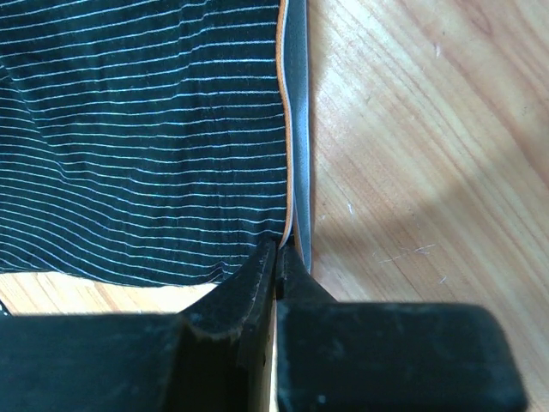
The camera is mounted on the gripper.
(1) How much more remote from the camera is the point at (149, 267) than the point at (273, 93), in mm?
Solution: 47 mm
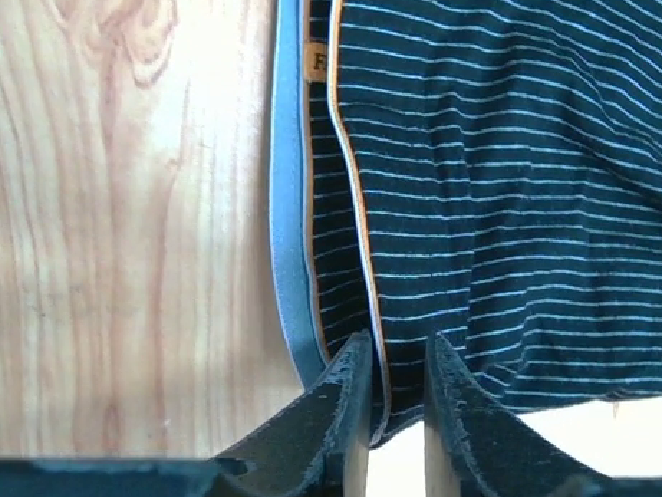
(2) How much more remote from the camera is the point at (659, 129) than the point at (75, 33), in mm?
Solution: 45 mm
